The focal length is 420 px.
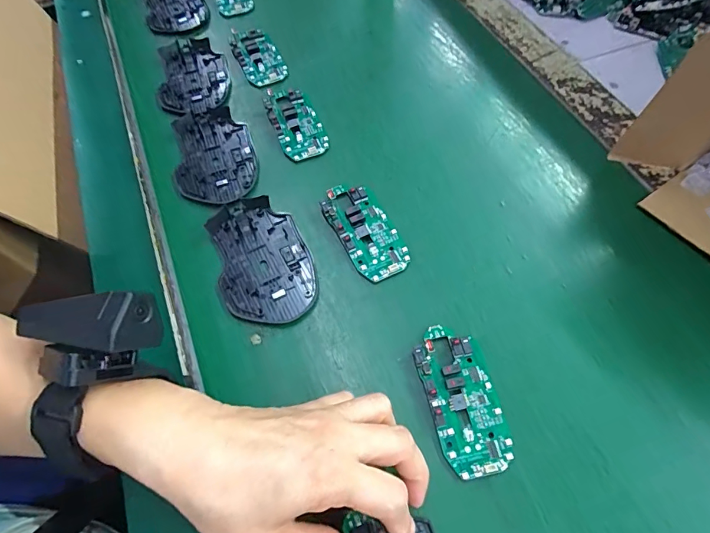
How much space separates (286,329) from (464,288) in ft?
0.46

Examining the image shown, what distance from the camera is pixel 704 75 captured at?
0.953ft

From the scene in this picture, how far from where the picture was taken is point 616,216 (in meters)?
0.35

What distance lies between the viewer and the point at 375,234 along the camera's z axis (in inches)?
13.65

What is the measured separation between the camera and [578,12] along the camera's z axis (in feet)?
1.55

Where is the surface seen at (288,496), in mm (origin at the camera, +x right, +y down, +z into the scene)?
(-31, 106, 194)

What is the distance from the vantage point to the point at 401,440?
0.23 metres

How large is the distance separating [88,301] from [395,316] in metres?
0.20

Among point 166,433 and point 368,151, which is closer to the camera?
point 166,433

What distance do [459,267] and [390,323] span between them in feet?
0.24

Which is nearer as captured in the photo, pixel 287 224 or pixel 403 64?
pixel 287 224

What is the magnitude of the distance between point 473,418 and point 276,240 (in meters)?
0.20

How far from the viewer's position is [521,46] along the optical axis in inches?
17.84

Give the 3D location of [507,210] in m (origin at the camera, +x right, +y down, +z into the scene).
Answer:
(0.130, -0.048, 0.358)

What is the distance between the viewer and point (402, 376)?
293mm

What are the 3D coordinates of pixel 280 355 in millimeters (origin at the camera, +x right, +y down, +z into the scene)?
(-54, 65, 304)

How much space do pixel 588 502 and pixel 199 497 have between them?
0.719 ft

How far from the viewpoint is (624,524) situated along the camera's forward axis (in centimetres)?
24.1

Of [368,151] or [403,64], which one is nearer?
[368,151]

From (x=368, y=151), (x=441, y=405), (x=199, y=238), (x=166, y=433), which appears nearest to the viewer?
(x=166, y=433)

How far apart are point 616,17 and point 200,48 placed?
0.46m

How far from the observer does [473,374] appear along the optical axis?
11.37 inches

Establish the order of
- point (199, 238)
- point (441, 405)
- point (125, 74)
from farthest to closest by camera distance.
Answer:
point (125, 74) > point (199, 238) > point (441, 405)
